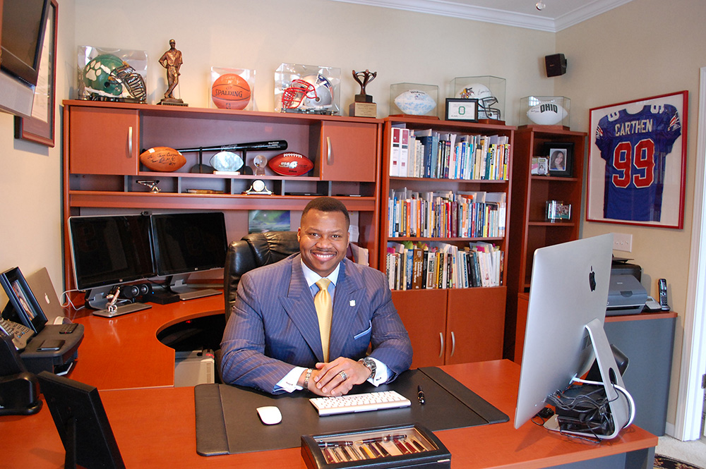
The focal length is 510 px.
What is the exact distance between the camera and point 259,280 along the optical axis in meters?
1.93

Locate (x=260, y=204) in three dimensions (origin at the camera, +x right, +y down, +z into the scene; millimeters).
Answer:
(-596, -190, 3283)

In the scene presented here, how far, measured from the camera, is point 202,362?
9.23ft

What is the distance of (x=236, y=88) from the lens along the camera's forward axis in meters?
3.16

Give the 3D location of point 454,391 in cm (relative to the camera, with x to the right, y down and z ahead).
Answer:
(32, 49, 161)

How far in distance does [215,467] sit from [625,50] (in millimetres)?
3645

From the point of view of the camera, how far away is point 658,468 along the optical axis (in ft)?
8.91

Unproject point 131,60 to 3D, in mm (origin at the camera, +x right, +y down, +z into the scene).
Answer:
(-1340, -1056, 3098)

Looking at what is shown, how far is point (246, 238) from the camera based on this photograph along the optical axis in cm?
238

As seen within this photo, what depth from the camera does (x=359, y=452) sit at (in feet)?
3.77

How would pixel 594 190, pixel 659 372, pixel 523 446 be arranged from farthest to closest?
pixel 594 190 → pixel 659 372 → pixel 523 446

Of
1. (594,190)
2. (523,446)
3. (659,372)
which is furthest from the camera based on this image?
(594,190)

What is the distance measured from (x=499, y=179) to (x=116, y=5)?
2.75 m

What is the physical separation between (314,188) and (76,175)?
1.50 m

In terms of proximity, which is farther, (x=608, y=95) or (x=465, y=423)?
(x=608, y=95)

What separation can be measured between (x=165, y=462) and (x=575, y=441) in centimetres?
103

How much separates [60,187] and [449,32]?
2865 millimetres

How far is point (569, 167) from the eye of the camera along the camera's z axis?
3812mm

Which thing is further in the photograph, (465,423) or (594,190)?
(594,190)

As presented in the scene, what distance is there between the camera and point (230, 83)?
10.3 ft

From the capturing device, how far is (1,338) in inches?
57.5

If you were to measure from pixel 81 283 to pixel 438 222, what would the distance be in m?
2.22

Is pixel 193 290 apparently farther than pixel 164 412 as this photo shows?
Yes
